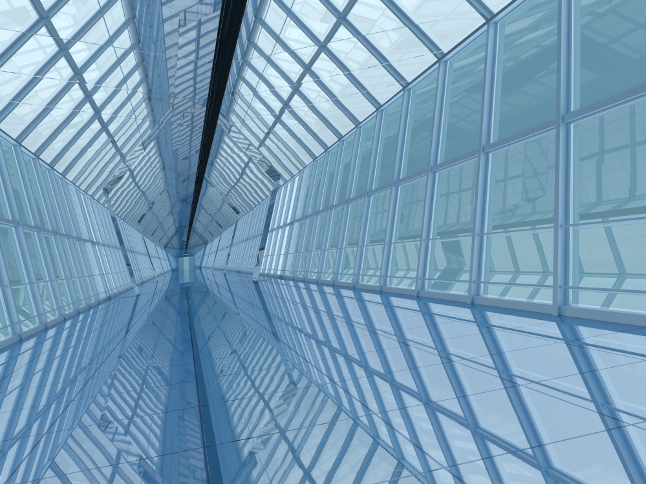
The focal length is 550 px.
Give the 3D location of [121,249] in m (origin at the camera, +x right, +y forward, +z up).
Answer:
(-8.15, 23.34, -0.23)

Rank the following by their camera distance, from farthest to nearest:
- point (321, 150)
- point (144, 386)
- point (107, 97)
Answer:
point (321, 150), point (107, 97), point (144, 386)

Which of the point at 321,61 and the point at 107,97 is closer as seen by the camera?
the point at 321,61

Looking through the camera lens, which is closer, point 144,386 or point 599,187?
point 144,386

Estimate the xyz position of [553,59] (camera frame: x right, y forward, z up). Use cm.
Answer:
(1977, 4440, 1505)

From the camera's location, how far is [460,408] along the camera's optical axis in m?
3.69

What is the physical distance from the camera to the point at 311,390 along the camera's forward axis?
454 cm

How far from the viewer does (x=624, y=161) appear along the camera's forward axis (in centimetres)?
4500

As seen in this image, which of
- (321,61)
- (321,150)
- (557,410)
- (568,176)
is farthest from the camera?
(321,150)

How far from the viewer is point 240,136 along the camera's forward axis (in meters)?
12.8

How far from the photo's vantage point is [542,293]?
130 feet

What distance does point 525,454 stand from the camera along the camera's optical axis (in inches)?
113

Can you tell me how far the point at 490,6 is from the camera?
808cm

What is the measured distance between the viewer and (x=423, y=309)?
849cm

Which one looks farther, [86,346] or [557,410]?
[86,346]

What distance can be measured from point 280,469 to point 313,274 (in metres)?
30.1

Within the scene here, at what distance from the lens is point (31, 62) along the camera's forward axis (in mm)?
7762

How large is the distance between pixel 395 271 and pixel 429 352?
2522 centimetres

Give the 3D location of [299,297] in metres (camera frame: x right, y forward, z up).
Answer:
(-0.52, 13.20, -1.16)

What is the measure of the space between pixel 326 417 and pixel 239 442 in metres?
0.56

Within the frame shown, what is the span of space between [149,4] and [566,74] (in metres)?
5.29

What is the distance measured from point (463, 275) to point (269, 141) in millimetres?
22408

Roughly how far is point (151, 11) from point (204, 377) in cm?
373
